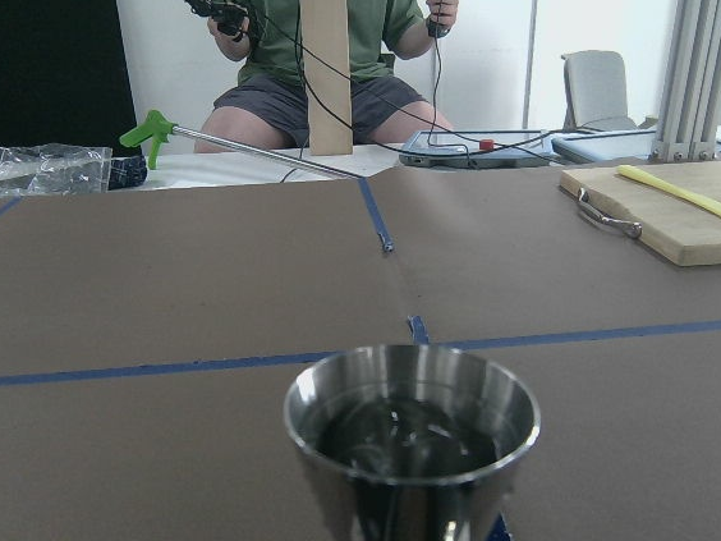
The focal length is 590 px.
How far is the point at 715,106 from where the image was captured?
700mm

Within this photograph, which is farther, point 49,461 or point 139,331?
point 139,331

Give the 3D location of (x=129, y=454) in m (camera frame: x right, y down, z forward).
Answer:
(-0.109, 0.087, 0.279)

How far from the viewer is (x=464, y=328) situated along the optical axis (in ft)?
1.24

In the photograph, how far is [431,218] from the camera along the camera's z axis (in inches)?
22.82

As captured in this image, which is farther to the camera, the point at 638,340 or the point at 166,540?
the point at 638,340

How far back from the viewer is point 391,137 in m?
1.51

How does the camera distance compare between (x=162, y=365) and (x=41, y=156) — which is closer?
(x=162, y=365)

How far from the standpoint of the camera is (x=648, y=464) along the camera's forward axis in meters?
0.26

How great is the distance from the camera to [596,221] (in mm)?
548

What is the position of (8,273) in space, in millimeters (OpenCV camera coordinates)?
(-291, 2, 489)

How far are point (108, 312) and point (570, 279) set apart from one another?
33.4 centimetres

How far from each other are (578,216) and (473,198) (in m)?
0.11

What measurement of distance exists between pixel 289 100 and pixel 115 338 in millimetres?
1292

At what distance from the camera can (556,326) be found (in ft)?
1.24

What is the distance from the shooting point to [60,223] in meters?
0.60

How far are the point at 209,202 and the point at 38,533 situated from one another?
1.490 ft
